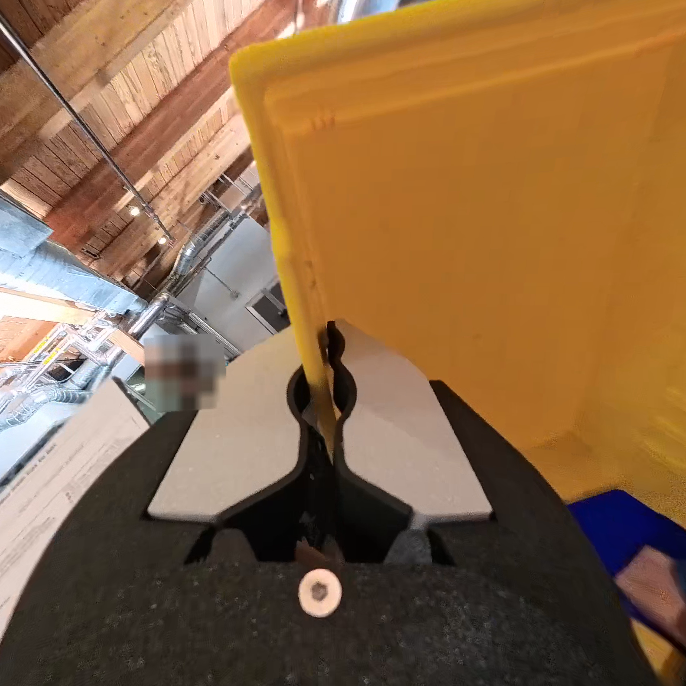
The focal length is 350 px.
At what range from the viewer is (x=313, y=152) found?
152 mm

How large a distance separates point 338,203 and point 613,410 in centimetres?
23.1

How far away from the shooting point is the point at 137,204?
4223 millimetres

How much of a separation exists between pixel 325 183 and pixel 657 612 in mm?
347

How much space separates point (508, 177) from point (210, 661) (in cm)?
20.8

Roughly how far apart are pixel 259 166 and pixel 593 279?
21.7cm

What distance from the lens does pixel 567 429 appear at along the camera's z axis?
0.276 m

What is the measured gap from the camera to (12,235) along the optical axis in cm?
199.2

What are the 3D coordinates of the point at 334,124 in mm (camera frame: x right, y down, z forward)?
(-4, -90, 145)

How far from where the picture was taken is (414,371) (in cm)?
9.9

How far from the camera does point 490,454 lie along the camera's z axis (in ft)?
0.247

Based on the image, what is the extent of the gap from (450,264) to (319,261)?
73 millimetres

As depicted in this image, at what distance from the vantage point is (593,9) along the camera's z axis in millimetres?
96

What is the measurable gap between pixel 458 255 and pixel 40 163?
407.0cm

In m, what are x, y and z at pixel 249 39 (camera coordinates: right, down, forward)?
(-1.021, -3.280, 3.806)

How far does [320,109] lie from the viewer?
121 millimetres

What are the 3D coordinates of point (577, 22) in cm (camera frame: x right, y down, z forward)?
(6.7, -9.2, 10.6)

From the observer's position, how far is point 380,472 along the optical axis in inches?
2.76
